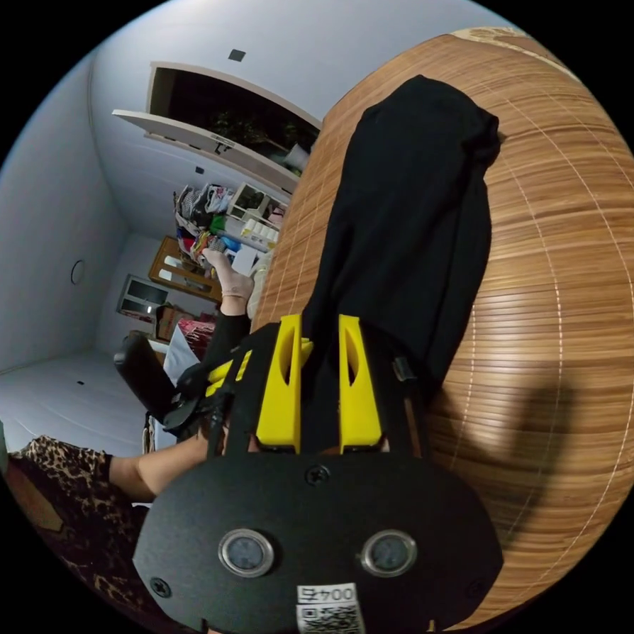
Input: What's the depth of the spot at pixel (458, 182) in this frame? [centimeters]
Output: That's 12.3 cm.
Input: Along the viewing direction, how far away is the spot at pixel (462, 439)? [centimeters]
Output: Somewhere near 9.1 cm.
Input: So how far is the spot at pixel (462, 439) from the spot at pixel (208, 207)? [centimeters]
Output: 267.3 cm or so.
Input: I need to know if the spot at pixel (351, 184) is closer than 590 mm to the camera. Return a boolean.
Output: True
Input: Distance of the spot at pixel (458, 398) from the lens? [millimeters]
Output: 103 mm or so.
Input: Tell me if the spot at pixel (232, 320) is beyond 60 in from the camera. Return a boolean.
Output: False
